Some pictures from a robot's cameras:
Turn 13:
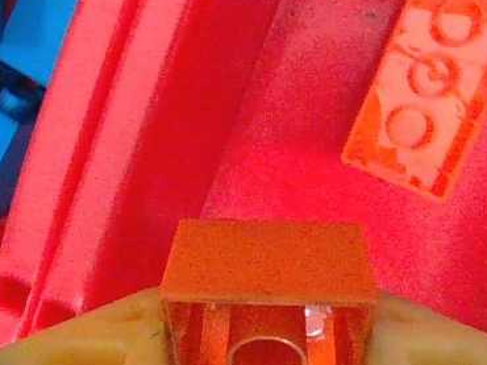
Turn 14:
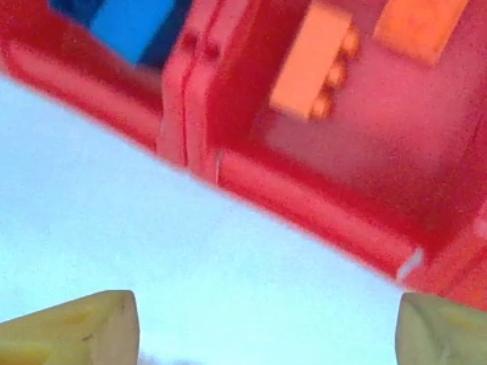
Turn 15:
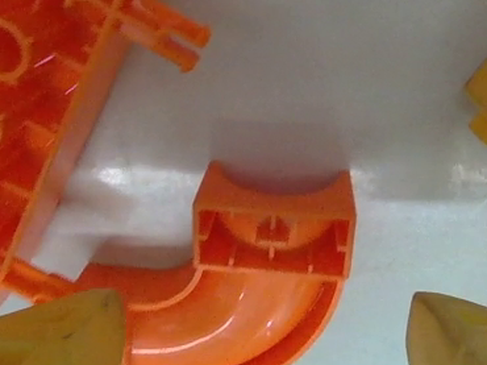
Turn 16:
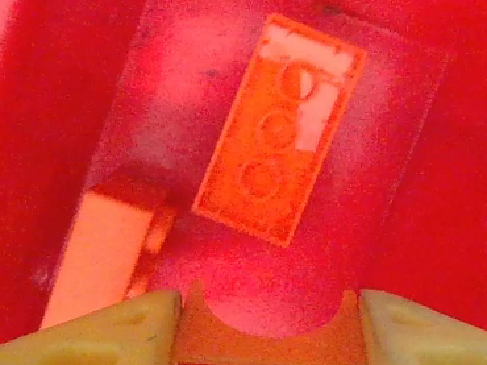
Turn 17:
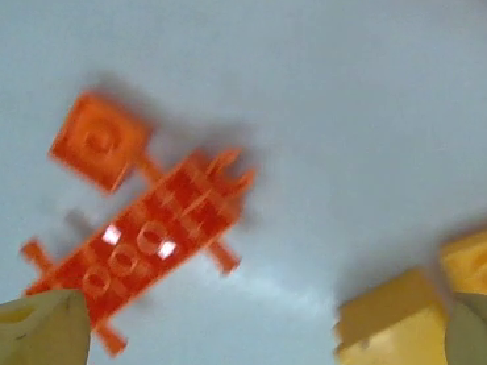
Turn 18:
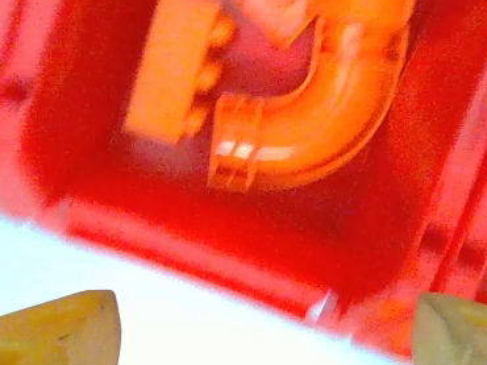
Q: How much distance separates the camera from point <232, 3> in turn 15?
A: Point <232, 3> in turn 15 sits about 0.099 m away.
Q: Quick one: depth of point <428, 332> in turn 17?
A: 0.191 m.
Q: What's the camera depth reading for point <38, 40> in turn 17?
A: 0.215 m from the camera.
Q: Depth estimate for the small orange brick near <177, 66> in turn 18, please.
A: 0.167 m, roughly.
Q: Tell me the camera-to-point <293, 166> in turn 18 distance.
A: Somewhere near 0.186 m.
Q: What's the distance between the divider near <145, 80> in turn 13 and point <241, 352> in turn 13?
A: I'd say 0.047 m.
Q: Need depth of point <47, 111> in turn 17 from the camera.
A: 0.224 m, roughly.
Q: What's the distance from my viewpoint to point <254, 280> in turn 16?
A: Point <254, 280> in turn 16 sits about 0.176 m away.
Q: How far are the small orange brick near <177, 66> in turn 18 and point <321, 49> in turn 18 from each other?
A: It's about 0.051 m.
